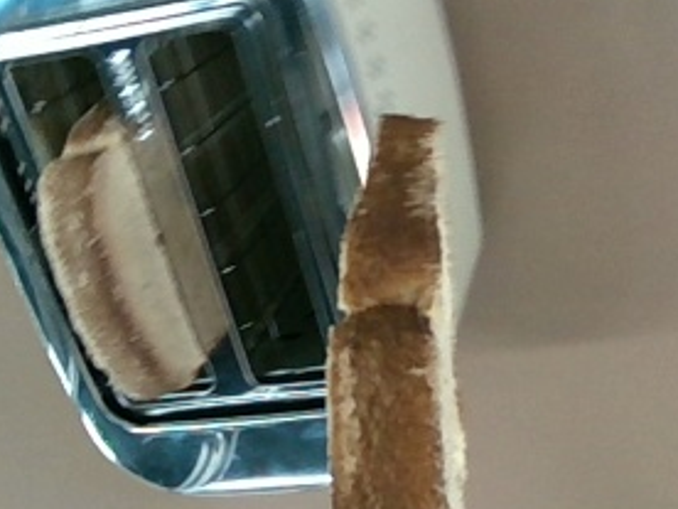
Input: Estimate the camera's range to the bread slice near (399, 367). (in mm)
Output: 143 millimetres
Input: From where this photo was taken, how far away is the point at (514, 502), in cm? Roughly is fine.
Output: 61 centimetres
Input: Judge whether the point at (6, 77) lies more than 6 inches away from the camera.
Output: Yes
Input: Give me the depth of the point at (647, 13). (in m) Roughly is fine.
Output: 0.45 metres
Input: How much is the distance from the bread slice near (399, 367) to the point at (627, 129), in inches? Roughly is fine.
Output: 15 inches
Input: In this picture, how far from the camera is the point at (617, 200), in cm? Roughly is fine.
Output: 50 centimetres
